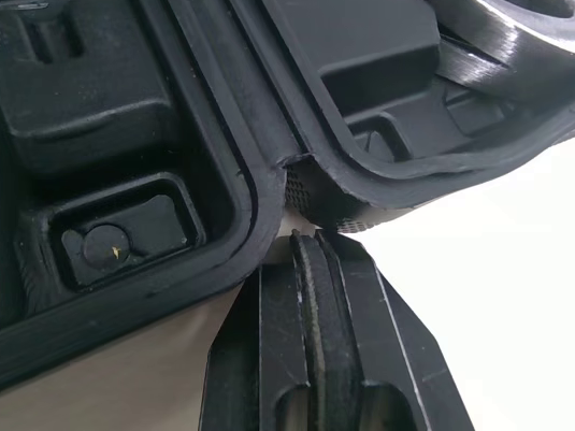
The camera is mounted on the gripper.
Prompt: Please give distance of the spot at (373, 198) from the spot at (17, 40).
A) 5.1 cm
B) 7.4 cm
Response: B) 7.4 cm

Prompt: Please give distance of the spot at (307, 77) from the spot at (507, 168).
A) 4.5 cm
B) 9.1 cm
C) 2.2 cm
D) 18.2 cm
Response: A) 4.5 cm

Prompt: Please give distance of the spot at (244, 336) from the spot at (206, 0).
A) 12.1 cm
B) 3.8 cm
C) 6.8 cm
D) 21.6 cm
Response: C) 6.8 cm

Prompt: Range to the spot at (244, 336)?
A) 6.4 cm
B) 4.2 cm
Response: A) 6.4 cm

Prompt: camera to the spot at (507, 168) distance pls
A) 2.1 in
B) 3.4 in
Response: B) 3.4 in

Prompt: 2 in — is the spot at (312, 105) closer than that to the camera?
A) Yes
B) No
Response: B) No

